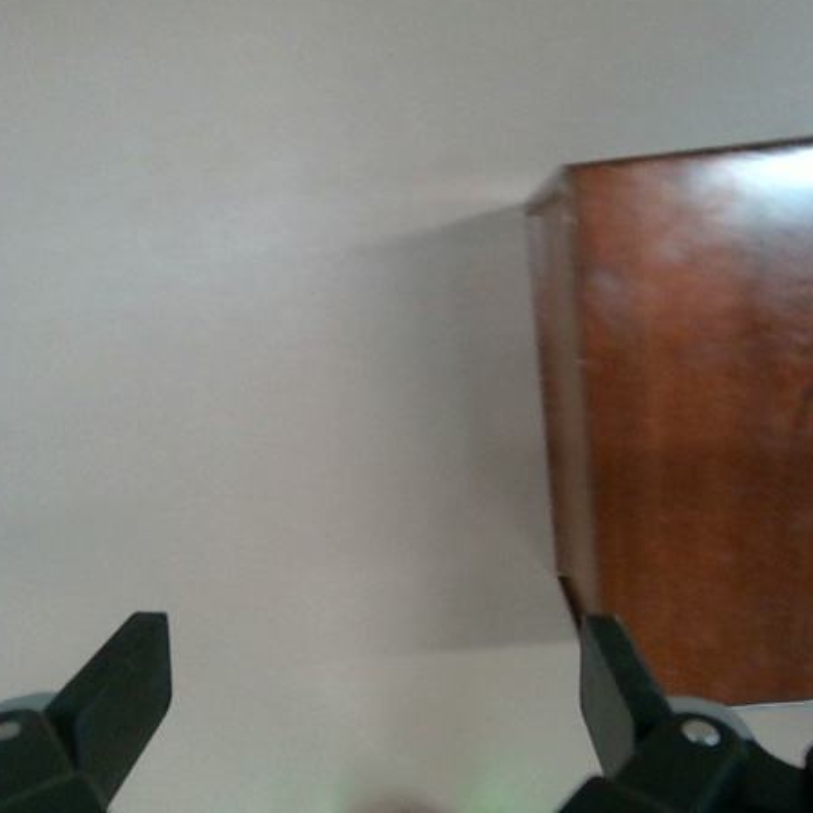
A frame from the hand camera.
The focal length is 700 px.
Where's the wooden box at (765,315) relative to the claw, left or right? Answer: Right, as far as I can tell.
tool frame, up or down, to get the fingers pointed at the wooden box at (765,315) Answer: It's up in the gripper's frame.
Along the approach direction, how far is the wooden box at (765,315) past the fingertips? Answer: 244 mm in the pointing direction.
